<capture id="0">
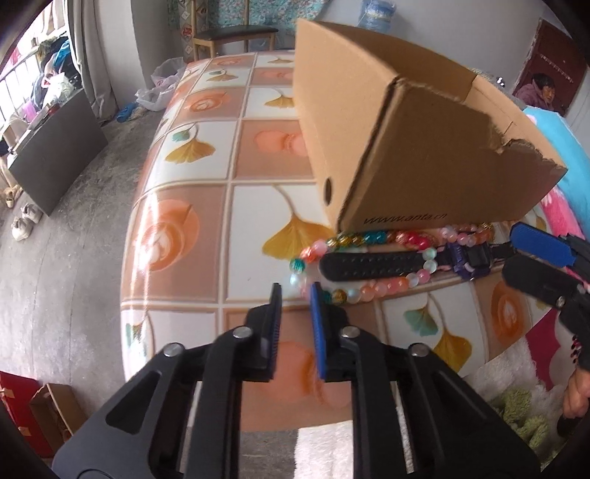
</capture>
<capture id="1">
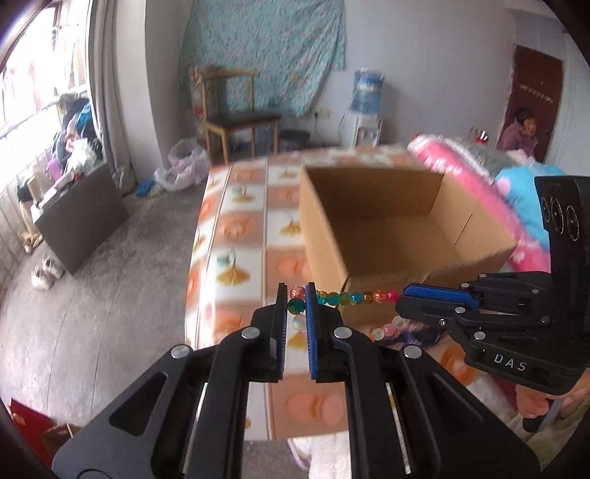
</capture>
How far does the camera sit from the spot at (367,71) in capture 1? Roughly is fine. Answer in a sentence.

I'd estimate 1.40 metres.

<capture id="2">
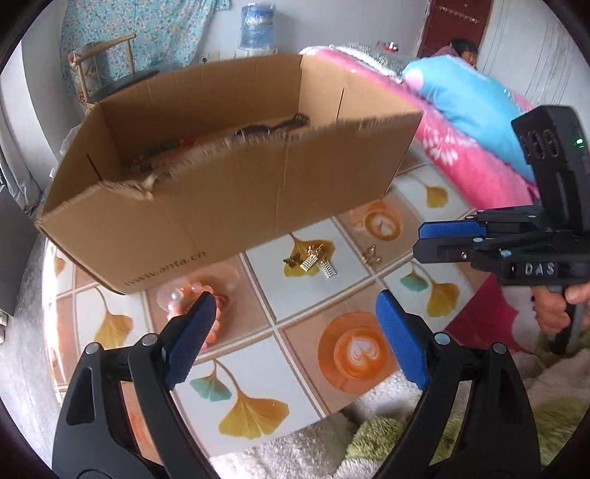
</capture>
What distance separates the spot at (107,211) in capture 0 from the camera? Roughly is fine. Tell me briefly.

Estimated at 0.66 metres.

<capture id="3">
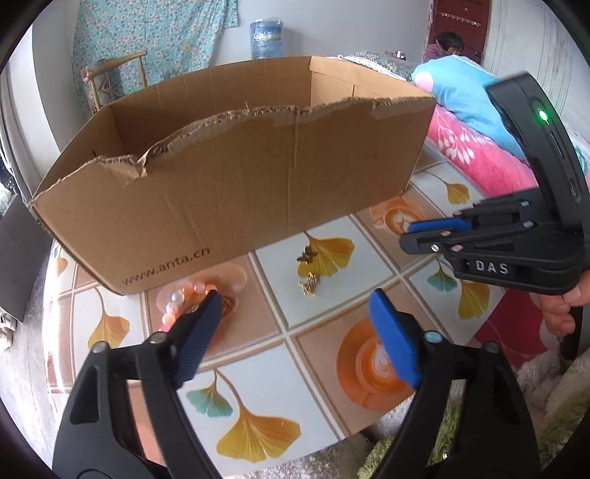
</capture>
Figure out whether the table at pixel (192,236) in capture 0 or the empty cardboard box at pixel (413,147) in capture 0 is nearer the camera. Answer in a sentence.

That would be the empty cardboard box.

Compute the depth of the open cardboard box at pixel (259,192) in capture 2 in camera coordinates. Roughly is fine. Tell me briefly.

Depth: 0.15 metres.

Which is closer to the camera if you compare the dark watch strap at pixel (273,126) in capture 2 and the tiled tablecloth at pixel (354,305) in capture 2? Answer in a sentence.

The tiled tablecloth is nearer the lens.

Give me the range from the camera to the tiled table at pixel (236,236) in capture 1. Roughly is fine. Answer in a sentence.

That's 0.38 metres.

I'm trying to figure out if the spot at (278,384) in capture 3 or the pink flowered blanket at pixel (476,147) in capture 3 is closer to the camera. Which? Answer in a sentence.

The nearer one is the spot at (278,384) in capture 3.

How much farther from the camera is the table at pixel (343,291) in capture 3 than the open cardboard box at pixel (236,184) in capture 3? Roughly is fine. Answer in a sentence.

The table at pixel (343,291) in capture 3 is farther by 0.03 metres.

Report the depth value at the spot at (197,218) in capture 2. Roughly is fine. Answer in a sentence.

It's roughly 0.13 metres from the lens.

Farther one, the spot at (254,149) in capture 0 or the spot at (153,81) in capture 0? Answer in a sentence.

The spot at (153,81) in capture 0 is farther.

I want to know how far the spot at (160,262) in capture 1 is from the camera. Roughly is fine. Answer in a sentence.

It's about 0.90 metres away.

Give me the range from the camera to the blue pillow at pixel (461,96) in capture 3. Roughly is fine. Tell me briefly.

Maybe 0.32 metres.

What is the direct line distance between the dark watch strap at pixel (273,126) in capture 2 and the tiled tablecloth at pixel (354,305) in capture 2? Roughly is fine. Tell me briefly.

About 0.26 metres, straight-line.

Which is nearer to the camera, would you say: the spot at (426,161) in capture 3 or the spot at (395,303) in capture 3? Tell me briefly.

Looks like the spot at (395,303) in capture 3.

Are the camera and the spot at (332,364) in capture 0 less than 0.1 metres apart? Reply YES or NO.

YES

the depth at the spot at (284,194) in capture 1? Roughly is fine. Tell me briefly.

0.48 metres.

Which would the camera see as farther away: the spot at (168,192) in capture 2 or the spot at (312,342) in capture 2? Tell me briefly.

Farther: the spot at (312,342) in capture 2

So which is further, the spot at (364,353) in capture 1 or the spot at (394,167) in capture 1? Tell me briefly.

The spot at (394,167) in capture 1, I'd say.

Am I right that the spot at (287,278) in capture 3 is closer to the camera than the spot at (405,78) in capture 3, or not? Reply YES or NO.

YES

